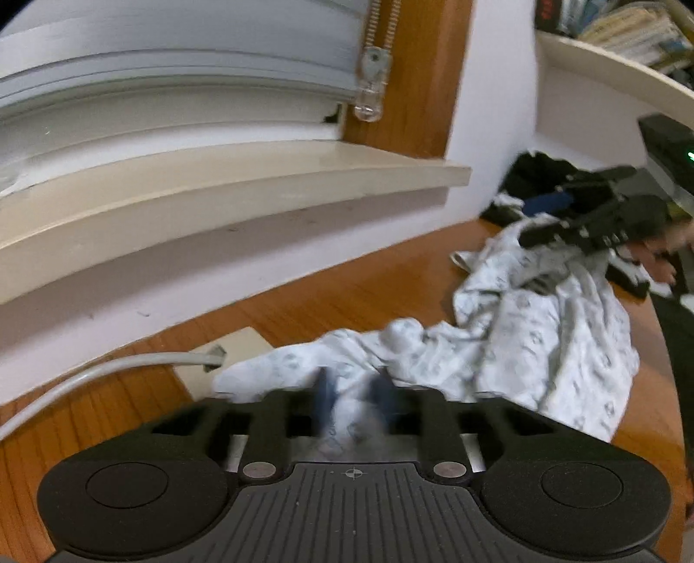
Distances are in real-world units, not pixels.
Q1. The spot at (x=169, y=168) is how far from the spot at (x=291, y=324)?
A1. They're about 14.7 centimeters apart.

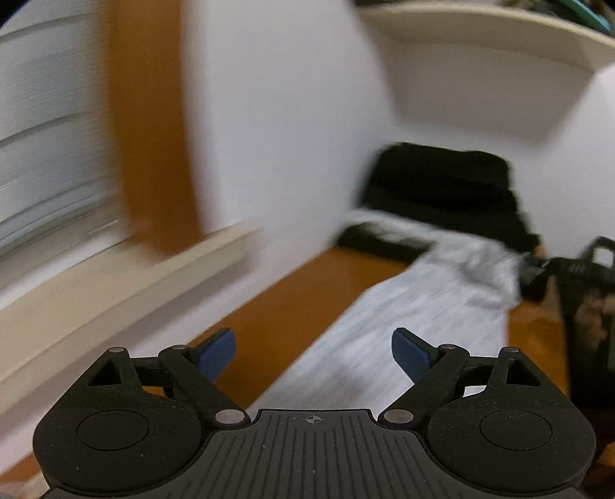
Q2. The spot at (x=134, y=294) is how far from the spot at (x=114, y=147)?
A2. They're about 13.4 centimeters apart.

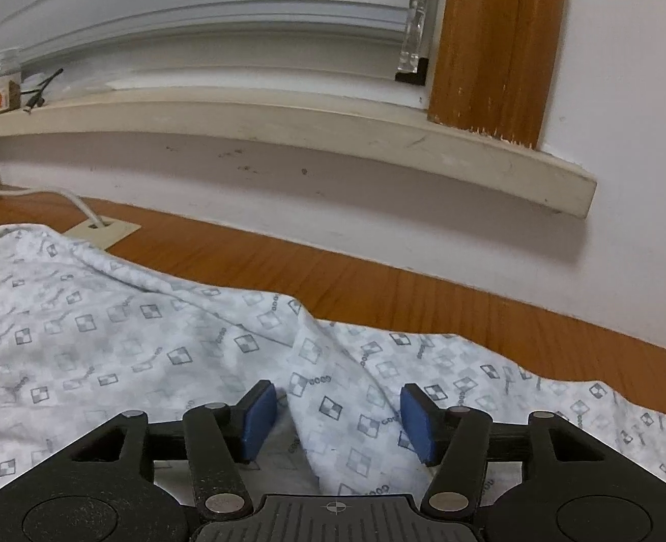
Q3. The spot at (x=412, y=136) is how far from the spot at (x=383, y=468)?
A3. They're about 17.3 centimeters apart.

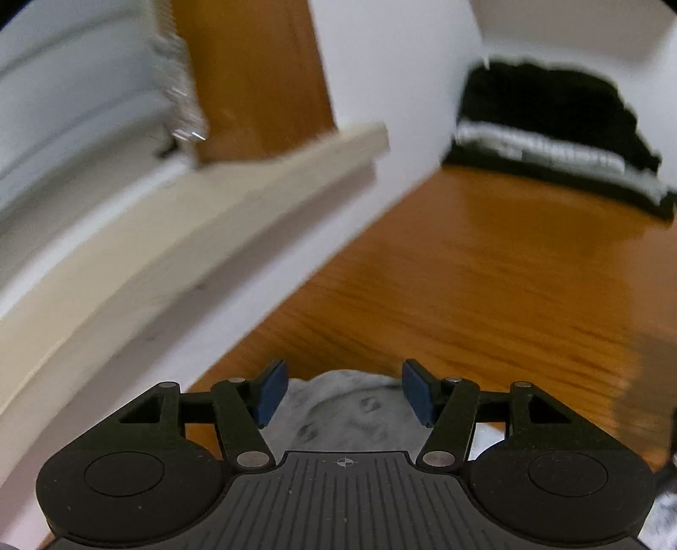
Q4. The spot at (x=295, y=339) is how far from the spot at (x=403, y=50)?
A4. They're about 33.9 centimeters apart.

